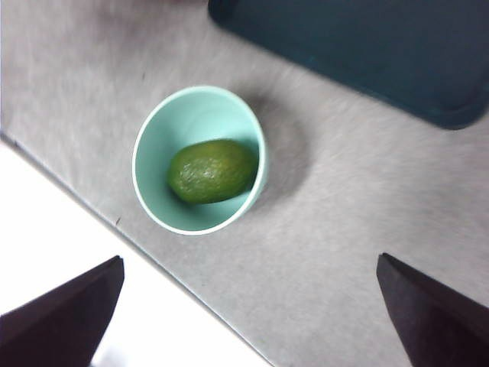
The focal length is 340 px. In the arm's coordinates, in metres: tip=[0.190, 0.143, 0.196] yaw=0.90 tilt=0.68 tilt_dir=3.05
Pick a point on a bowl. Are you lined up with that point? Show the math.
Bowl: at (170, 128)
Going straight down, the gripper lands at: (336, 257)
Gap right in the image ≈ -0.141 m
Gap up in the image ≈ 0.113 m
Image right, in the arm's axes = (cos(yaw), sin(yaw)) = (cos(0.90), sin(0.90)) = (0.622, 0.783)
Image up, in the arm's axes = (-sin(yaw), cos(yaw)) = (-0.783, 0.622)
Move = gap right × image right + gap up × image up = -0.141 × (0.622, 0.783) + 0.113 × (-0.783, 0.622) = (-0.176, -0.040) m
Target = tip + move = (0.190, 0.143) + (-0.176, -0.040) = (0.014, 0.103) m
Length of the move = √((-0.176)² + (-0.040)²) = 0.180 m
Lined up (within 0.02 m)? 0.180 ≥ 0.02, so no
